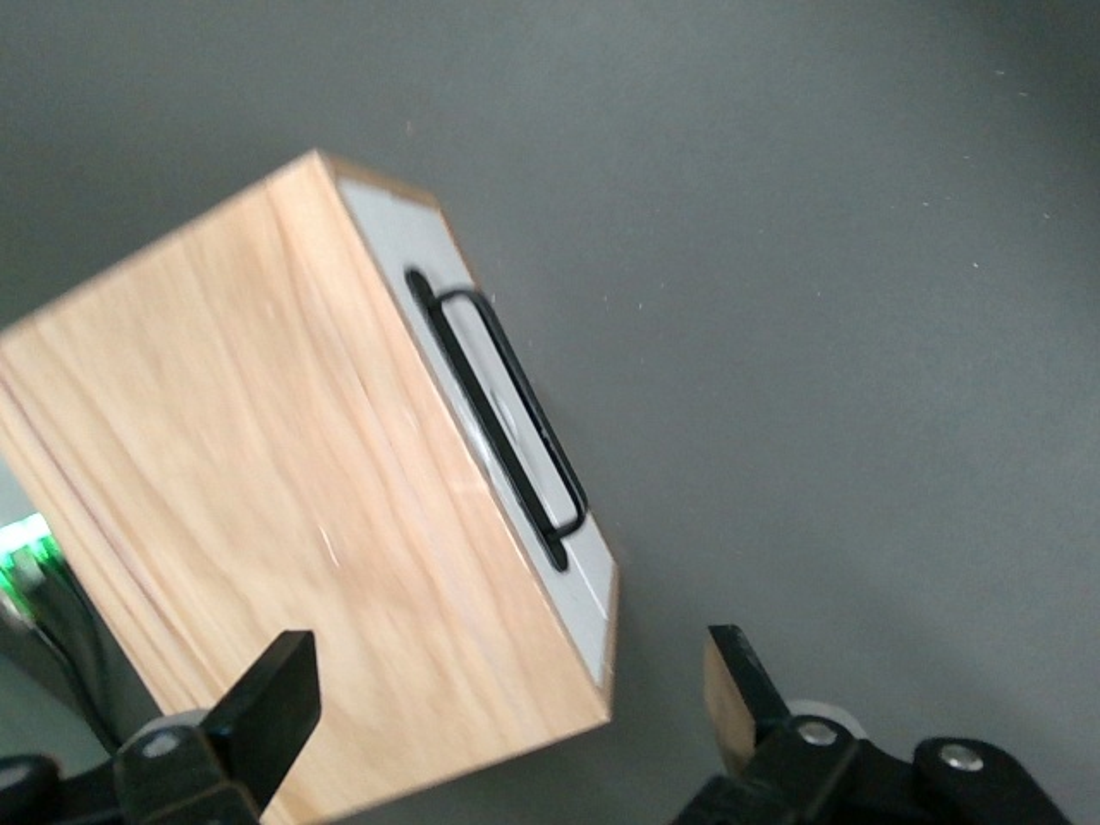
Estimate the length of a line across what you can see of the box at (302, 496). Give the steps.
Physical span ≈ 34.7 cm
Edge pixels: (172, 235), (444, 779)
Apparent span = √((444 − 172)² + (779 − 235)²) = 608 px
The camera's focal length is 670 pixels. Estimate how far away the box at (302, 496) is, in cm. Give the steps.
Distance from the camera = focal length × physical span ÷ apparent span = 670 × 34.7 ÷ 608 = 38.2 cm
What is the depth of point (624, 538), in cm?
57.8
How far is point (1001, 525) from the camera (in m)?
0.54
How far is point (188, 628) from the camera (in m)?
0.40
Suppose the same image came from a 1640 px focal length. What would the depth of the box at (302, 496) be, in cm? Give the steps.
Distance from the camera = focal length × physical span ÷ apparent span = 1640 × 34.7 ÷ 608 = 93.6 cm
